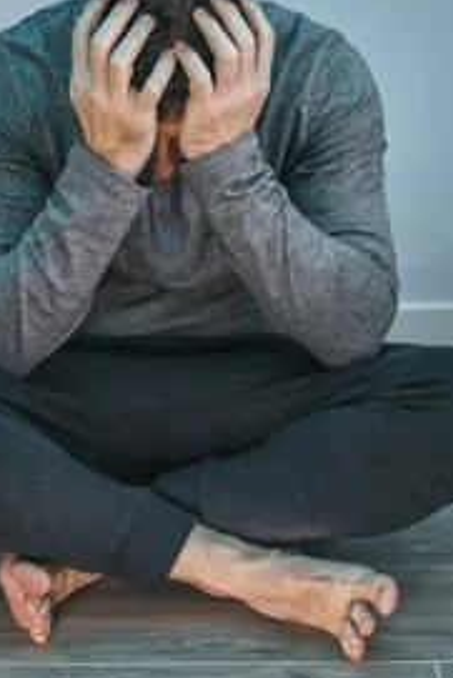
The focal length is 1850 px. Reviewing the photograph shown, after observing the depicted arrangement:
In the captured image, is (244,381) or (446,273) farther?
(446,273)

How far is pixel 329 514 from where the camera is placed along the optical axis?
7.24ft

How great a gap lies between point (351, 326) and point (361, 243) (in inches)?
3.9

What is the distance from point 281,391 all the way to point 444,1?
2.53 feet

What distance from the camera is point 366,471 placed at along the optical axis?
2.20m

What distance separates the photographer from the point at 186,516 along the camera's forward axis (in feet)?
7.19

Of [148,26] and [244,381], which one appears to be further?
[244,381]

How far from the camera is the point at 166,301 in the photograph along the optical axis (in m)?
2.35

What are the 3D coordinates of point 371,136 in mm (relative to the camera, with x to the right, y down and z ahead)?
(177, -248, 2273)

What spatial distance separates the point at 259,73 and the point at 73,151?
229 millimetres

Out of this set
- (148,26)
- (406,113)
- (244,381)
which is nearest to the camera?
(148,26)

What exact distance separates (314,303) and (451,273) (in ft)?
2.67

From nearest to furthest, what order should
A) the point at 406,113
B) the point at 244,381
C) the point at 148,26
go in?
1. the point at 148,26
2. the point at 244,381
3. the point at 406,113

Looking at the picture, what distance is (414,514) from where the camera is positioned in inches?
88.3

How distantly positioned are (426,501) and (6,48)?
0.75 m

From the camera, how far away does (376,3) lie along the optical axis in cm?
278

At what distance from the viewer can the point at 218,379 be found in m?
2.33

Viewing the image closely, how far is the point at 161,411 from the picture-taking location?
2.32 metres

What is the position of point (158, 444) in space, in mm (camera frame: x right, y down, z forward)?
(-85, 132, 2329)

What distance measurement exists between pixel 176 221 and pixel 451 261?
80 centimetres

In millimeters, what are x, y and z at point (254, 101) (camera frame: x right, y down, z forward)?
(30, -261, 2041)

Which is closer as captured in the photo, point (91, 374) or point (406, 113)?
point (91, 374)

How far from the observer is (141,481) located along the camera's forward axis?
236cm
